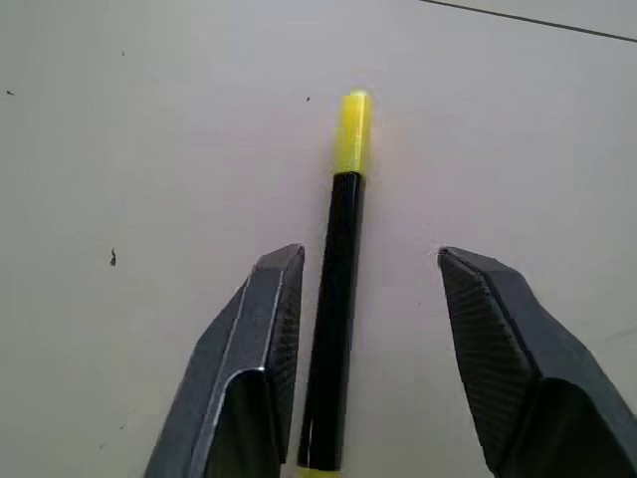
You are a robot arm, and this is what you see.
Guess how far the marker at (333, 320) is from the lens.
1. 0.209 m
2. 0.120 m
2
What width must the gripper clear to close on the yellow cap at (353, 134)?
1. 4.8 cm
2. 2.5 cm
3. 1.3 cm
3
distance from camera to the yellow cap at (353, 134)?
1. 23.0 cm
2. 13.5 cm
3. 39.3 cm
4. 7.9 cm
2
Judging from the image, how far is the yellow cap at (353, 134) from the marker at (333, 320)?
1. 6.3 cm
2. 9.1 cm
1
